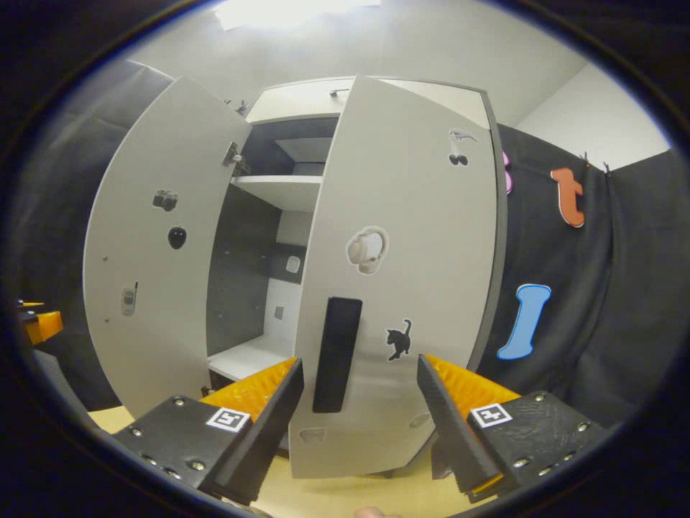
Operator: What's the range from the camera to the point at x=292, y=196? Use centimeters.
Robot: 47.4 centimeters
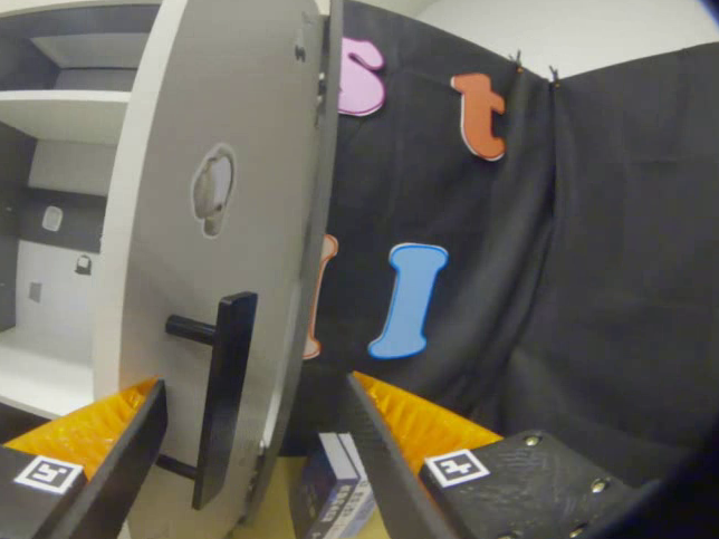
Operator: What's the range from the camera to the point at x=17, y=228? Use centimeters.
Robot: 40.1 centimeters
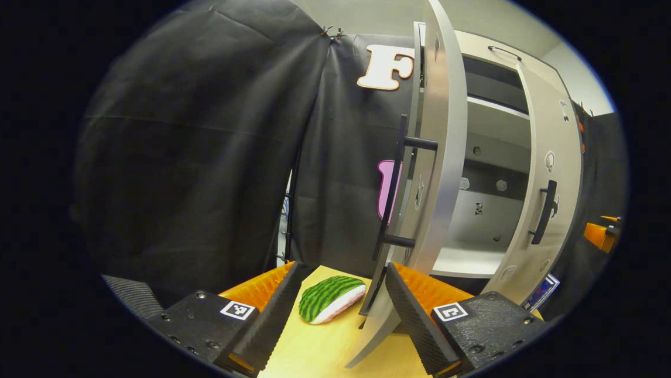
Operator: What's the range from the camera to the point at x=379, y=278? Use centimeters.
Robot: 37.2 centimeters
